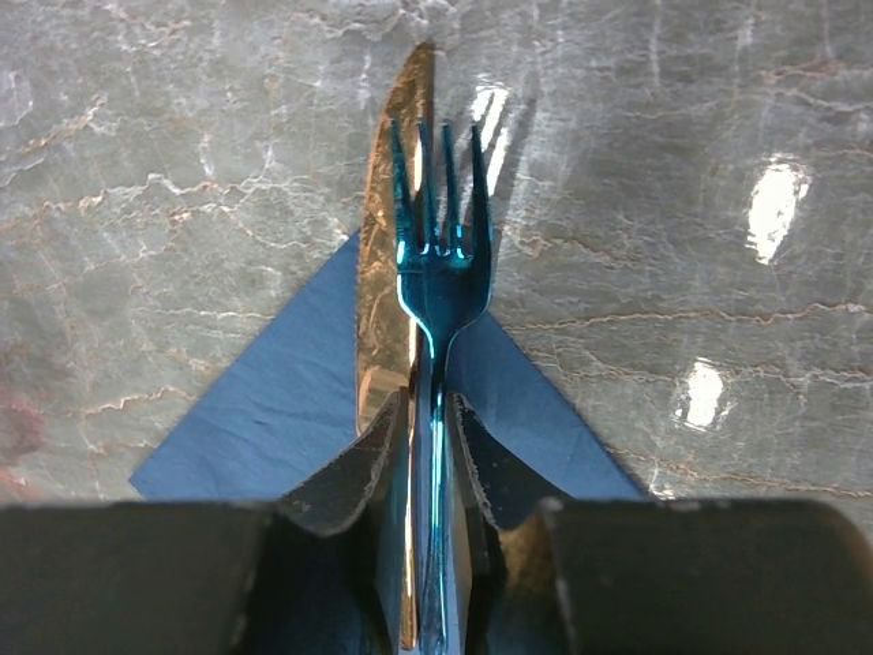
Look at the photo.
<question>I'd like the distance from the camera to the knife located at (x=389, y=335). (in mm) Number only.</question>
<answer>145</answer>
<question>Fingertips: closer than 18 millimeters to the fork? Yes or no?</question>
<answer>no</answer>
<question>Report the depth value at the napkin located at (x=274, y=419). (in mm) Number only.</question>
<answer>188</answer>
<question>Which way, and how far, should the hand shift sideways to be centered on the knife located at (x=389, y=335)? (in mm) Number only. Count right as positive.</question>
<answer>-10</answer>
